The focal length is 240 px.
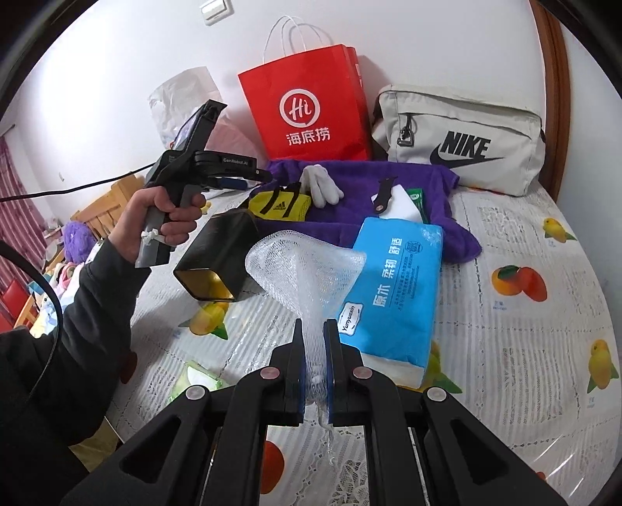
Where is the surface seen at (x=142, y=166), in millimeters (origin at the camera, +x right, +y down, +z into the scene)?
(-740, -422, 761)

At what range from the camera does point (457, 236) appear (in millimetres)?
247

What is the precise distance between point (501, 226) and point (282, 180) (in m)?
0.420

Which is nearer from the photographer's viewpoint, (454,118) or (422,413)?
(422,413)

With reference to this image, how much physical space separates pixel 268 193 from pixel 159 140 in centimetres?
64.1

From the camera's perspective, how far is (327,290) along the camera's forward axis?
14.0cm

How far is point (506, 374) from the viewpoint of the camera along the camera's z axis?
0.489ft

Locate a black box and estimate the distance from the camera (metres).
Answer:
(218, 253), 0.270 metres

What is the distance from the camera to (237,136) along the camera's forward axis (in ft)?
1.555

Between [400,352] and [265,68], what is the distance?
51.8 centimetres

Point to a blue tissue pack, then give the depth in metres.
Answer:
(393, 280), 0.187 metres

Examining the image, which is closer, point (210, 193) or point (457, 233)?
point (457, 233)

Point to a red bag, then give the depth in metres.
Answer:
[307, 105], 0.396 metres

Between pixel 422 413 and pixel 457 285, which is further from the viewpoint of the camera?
pixel 457 285

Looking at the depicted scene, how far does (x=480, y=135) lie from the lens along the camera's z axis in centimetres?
29.4

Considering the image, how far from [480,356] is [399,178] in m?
0.327

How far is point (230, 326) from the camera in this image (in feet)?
0.879

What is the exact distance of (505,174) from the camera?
305 mm

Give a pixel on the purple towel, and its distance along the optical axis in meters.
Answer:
[428, 183], 0.362 meters

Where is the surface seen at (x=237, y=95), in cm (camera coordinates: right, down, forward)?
(-21.1, -45.4, 50.2)

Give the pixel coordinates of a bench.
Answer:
(525, 350)

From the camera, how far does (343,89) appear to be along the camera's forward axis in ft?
1.170

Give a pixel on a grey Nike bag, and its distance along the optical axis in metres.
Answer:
(459, 140), 0.316 metres
